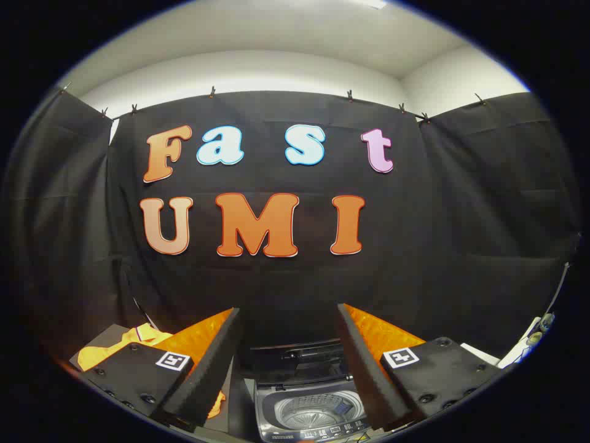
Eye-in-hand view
[request] the depth at the spot at pixel (284, 277), in centimetres?
[reply] 89.9 cm.
[request] How far does the spot at pixel (397, 163) lie from the point of view of this shot, in centimetres?
[reply] 99.2 cm.
[request] Say the depth of the spot at pixel (345, 139). (Unit: centimetres)
[reply] 94.4 cm.
[request] how far away is the spot at pixel (418, 301) from the spot at pixel (284, 305)
(Unit: centimetres)
[reply] 81.6 cm.
[request] What depth would a depth sensor at the camera report for the spot at pixel (284, 305), in centimetres?
[reply] 90.0 cm.
